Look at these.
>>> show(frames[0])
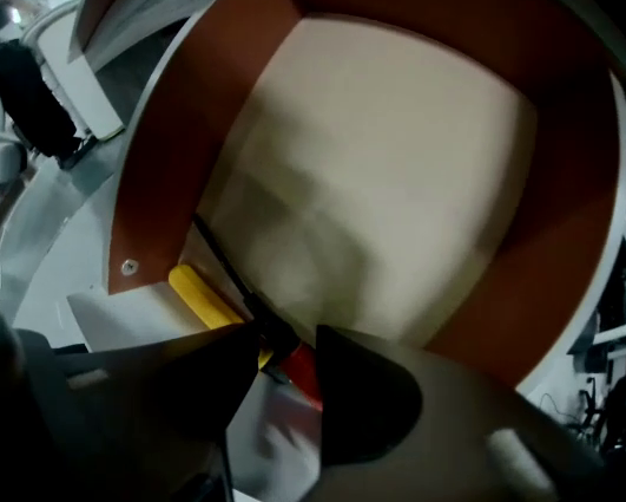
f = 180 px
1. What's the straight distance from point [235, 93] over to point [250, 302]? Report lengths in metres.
0.123 m.
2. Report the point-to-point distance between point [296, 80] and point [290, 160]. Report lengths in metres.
0.048 m.
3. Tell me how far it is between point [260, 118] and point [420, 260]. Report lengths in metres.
0.113 m.
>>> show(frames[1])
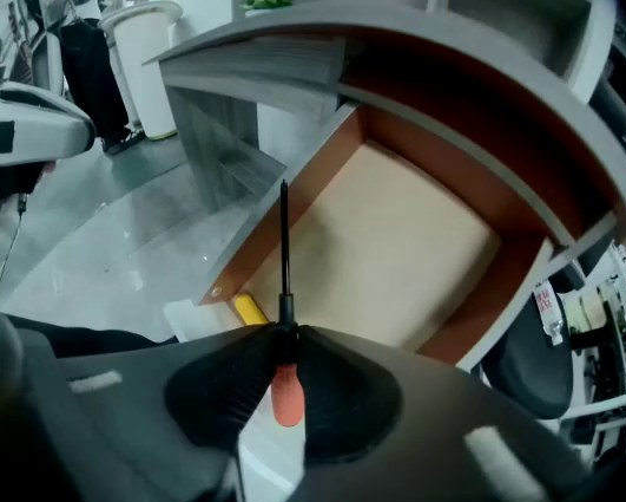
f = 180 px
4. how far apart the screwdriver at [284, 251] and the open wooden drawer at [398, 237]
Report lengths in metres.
0.104 m.
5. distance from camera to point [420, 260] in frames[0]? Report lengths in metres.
0.079 m.
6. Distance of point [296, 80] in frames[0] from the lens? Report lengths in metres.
0.074 m.
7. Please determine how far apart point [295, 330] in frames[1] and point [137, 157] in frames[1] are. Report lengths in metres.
1.150 m.
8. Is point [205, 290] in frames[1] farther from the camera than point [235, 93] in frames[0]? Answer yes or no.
Yes.
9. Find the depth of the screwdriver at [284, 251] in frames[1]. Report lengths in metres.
0.112 m.
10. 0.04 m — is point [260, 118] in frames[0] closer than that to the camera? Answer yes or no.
No.
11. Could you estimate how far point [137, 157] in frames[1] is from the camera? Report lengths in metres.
0.595 m.
